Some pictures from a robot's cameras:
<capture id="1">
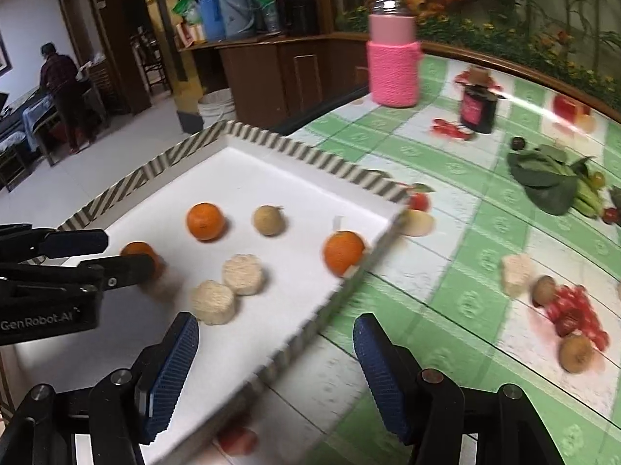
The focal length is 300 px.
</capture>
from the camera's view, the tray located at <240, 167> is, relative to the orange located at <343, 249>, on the left.
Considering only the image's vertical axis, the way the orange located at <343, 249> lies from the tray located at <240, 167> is down.
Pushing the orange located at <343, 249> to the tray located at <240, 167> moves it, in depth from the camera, farther
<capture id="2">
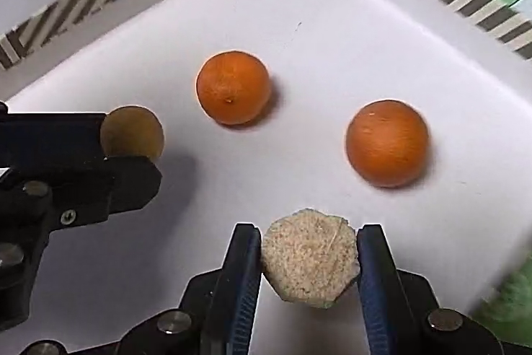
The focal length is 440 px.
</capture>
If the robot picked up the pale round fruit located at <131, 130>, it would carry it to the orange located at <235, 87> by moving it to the right in the frame.
